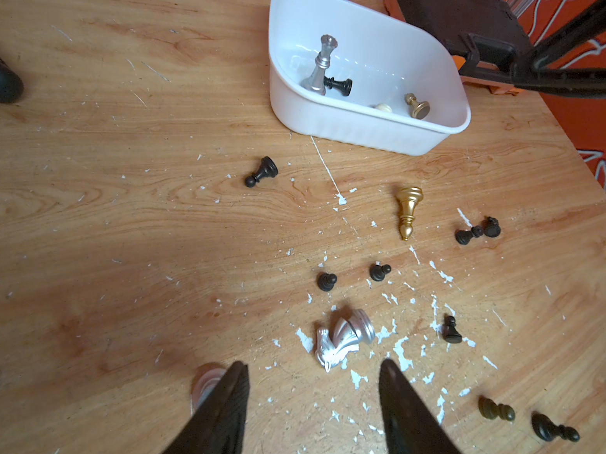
[request] If someone behind the camera can't find the small black pawn at (547,430), should I say check to the left or right of the gold pawn at (410,196)?
[A] right [B] left
[reply] A
[request] If the arm was aimed at the small black pawn at (547,430) but stopped at the gold pawn at (410,196), on which side of its target did it miss, right or left?
[A] left [B] right
[reply] A
